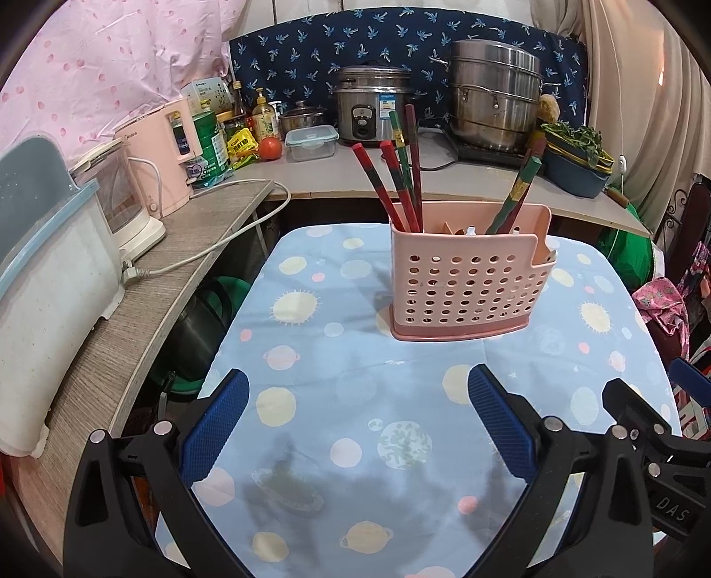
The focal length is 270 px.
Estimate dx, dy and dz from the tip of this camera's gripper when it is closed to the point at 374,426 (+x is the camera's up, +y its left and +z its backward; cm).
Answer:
(-10.0, -1.8, -11.4)

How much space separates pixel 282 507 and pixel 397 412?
15.0 centimetres

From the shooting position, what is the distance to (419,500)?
18.5 centimetres

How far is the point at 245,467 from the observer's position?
21.4 centimetres

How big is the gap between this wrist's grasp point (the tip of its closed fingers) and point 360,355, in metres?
0.180

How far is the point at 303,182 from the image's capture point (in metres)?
0.587

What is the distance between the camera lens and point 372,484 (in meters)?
0.201

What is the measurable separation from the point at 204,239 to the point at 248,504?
1.253 feet

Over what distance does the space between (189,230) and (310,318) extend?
11.50 inches

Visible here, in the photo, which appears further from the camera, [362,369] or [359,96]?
[359,96]

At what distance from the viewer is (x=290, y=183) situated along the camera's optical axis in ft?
1.941

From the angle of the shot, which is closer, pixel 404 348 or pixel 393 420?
pixel 393 420

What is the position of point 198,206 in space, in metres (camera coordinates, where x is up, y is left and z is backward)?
(0.174, 0.336, -0.495)

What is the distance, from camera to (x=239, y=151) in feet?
2.462

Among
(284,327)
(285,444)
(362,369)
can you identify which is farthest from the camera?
(284,327)

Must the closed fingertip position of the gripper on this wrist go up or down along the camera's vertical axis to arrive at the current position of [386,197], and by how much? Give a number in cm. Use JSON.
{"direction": "up", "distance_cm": 10.8}

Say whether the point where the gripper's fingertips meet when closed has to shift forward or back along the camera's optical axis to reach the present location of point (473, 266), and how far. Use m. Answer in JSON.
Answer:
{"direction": "forward", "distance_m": 0.104}

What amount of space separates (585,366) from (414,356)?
23.2 centimetres

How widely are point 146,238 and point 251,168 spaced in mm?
429

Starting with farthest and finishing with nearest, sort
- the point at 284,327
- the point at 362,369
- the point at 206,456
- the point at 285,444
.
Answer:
the point at 284,327 → the point at 362,369 → the point at 285,444 → the point at 206,456

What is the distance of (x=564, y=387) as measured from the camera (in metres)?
0.235

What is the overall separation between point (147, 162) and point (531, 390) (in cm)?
68.8

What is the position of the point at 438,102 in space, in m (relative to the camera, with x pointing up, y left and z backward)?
(0.726, -0.323, -0.856)

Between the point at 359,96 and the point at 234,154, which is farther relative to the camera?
the point at 234,154

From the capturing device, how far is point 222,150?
0.622 meters

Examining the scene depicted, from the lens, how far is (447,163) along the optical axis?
644 mm

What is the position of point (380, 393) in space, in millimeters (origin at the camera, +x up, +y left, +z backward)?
(-109, -25, -270)
